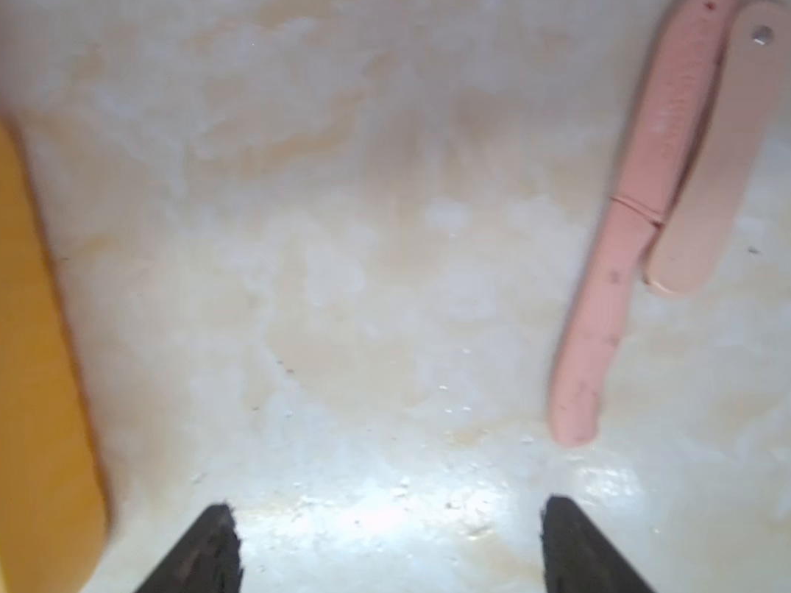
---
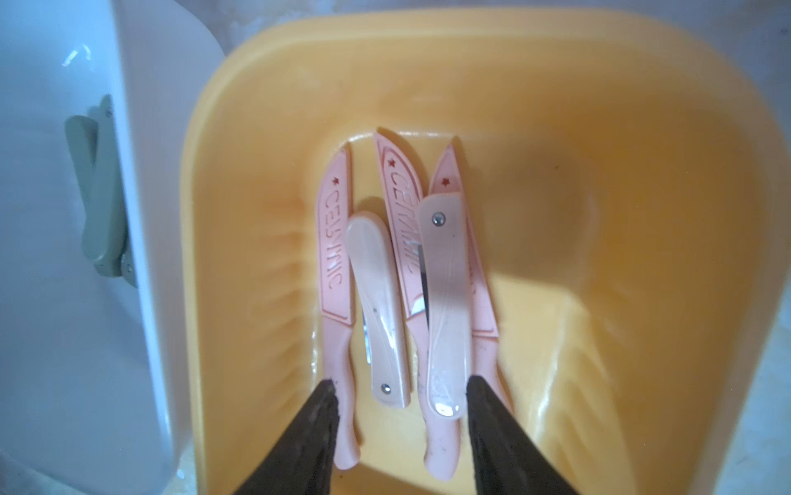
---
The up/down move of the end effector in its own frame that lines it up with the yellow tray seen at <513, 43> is 100 millimeters up.
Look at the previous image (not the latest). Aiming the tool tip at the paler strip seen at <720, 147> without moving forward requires 123 millimeters right and 42 millimeters up.
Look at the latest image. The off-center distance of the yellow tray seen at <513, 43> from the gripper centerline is 31 millimeters right.
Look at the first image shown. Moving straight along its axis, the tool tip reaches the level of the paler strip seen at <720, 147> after 118 millimeters.
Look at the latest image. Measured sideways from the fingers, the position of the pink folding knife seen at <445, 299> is 23 millimeters right.
